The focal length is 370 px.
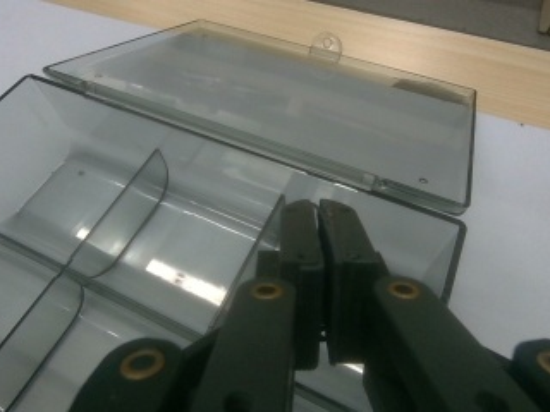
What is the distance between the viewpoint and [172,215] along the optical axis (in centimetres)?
16.8

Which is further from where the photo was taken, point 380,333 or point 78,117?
point 78,117

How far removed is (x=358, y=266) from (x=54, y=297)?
0.374 feet

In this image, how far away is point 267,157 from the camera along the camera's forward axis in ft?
0.440

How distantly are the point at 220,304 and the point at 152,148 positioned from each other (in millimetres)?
73

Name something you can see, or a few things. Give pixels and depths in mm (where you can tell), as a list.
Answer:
- smoky transparent plastic compartment box [451, 249]
- thin upright partition [274, 224]
- curved partition [124, 213]: 153 mm

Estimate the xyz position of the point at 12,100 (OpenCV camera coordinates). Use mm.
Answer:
(-109, -44, 155)

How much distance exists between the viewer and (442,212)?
4.71 inches

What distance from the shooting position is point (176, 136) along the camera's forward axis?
14.8 centimetres

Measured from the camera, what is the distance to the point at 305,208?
112 millimetres

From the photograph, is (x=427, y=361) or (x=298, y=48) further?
(x=298, y=48)

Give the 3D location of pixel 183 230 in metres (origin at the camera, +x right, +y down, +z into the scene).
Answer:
(-0.040, 0.011, 0.164)

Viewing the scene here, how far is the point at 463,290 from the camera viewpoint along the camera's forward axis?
0.148m

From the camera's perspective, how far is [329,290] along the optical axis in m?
0.079

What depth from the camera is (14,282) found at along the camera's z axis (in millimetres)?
158

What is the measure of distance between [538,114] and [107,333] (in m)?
0.258

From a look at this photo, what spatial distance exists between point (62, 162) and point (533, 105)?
0.270 meters

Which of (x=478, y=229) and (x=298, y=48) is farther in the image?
(x=298, y=48)
